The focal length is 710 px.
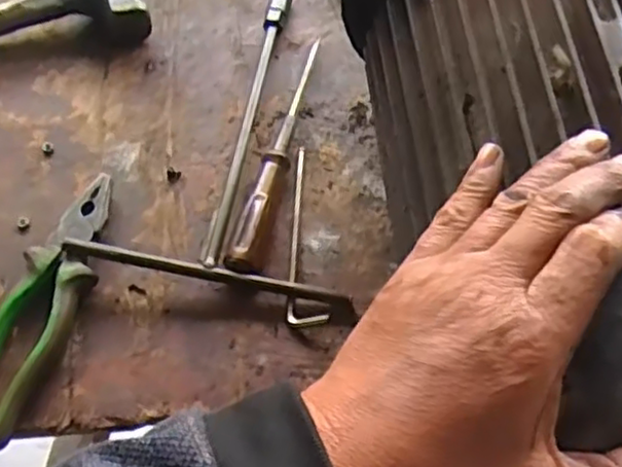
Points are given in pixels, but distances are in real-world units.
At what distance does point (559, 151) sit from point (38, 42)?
1.541 ft

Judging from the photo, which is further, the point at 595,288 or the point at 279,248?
the point at 279,248

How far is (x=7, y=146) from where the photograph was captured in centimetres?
55.1

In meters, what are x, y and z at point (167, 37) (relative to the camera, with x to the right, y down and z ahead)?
(-0.126, -0.171, 0.623)

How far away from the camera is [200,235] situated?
51.8 centimetres

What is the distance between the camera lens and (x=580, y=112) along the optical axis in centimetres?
34.1

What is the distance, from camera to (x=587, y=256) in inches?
10.19

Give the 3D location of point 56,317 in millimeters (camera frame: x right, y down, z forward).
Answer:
(-165, 54, 462)

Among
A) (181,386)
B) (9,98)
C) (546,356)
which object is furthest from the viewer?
(9,98)

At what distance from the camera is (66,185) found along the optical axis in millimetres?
535

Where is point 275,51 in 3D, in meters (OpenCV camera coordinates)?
(-0.031, -0.157, 0.616)

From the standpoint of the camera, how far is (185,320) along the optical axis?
0.48m

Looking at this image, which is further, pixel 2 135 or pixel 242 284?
pixel 2 135

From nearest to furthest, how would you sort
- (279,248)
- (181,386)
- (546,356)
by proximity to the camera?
(546,356) < (181,386) < (279,248)

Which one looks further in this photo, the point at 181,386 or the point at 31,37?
the point at 31,37

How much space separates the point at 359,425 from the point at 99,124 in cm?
39.0

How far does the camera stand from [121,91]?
0.59m

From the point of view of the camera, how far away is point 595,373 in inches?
11.01

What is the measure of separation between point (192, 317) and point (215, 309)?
0.02m

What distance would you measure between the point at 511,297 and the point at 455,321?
0.02 metres

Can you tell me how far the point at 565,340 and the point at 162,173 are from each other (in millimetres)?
366

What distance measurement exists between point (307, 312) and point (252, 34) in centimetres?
26.7

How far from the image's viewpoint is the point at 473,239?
0.954 feet
